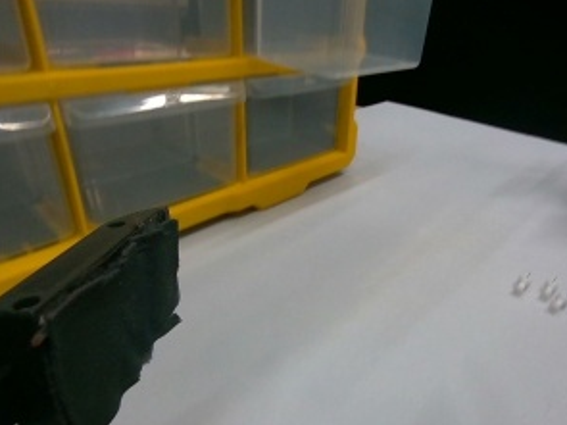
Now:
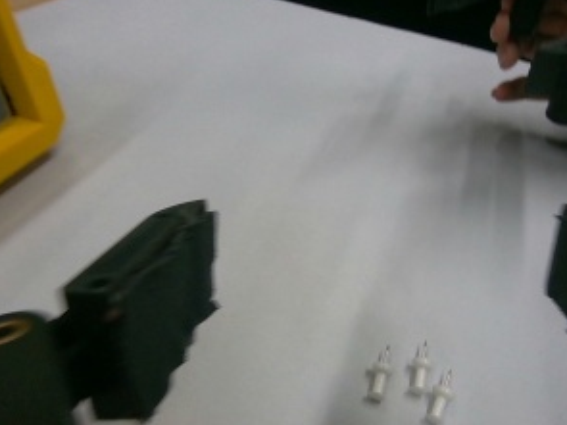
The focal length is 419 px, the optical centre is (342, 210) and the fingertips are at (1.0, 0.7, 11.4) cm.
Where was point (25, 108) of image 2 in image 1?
[342, 145]
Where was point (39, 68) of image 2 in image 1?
[355, 128]
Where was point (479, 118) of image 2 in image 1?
out of view
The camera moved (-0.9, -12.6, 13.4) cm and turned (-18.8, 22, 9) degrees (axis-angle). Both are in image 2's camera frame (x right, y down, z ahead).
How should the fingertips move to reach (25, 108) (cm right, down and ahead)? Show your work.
Match in image 1: (342, 145)
Lens distortion: small
Without the rotation = (342, 145) rotated by (18.8, -22, -9) degrees = (136, -8)
Shift in y = -8 - 108 = -116 px
Pixels from centre = -8 - 210 = -218 px
Depth = (focal length · move down - pixels from centre · move ahead) / shift = (419 · (-12.6) - (-218) · 13.4) / (-116) = (-5279.4 - (-2921.2)) / (-116) = -2358.2 / (-116) = 20.3 cm
Right of the camera ≈ -15.5 cm
Down from the camera ≈ -5.0 cm
From the fingertips = (right, down, depth) - fingertips = (-15.5, -5.0, 20.3) - (1.0, 0.7, 11.4) = (-16.5, -5.7, 8.9) cm
If I closed now, would that point be between the fingertips? no
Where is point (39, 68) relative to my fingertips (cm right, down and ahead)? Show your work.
Match in image 1: (355, 128)
Lens distortion: small
Without the rotation = (355, 128) rotated by (18.8, -22, -9) degrees = (147, -32)
Shift in x = 147 - 39 = 108 px
Pixels from centre = 147 - 342 = -195 px
Depth = (focal length · move right - pixels from centre · move ahead) / shift = (419 · (-0.9) - (-195) · 13.4) / 108 = (-377.1 - (-2613)) / 108 = 2235.9 / 108 = 20.7 cm
Right of the camera ≈ -15.2 cm
Down from the camera ≈ -7.1 cm
From the fingertips = (right, down, depth) - fingertips = (-15.2, -7.1, 20.7) - (1.0, 0.7, 11.4) = (-16.2, -7.8, 9.3) cm
If I closed now, would that point be between the fingertips? no
